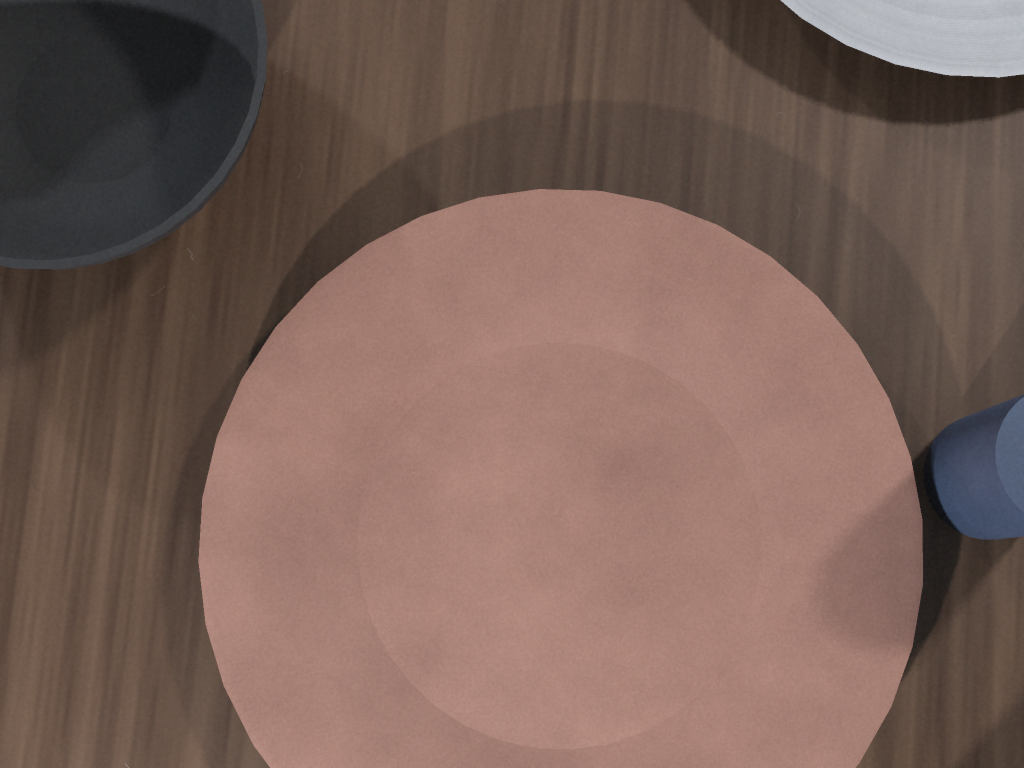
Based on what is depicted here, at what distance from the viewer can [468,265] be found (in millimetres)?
504

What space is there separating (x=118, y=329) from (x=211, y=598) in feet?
0.34

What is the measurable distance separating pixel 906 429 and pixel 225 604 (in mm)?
244

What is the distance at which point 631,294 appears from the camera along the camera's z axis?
506 mm

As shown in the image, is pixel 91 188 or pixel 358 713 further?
pixel 91 188

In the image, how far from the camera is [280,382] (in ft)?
1.62

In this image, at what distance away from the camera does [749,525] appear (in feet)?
1.64

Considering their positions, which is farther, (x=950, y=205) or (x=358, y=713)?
(x=950, y=205)

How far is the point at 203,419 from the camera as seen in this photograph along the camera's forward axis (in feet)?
1.67

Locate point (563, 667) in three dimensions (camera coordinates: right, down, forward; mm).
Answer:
(18, 97, 494)

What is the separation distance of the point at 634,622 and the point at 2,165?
27.7 centimetres

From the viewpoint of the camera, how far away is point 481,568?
499 millimetres

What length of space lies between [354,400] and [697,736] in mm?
164

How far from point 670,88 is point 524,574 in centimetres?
18.5

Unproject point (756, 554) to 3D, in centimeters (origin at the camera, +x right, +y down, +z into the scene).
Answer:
(8.5, 5.9, 49.9)

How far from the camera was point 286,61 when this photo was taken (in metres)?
0.53

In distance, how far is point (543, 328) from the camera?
0.51 metres

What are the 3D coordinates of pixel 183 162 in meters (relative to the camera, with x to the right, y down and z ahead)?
(-0.118, -0.079, 0.516)

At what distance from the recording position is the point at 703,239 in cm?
50.1

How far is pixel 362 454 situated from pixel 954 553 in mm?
210
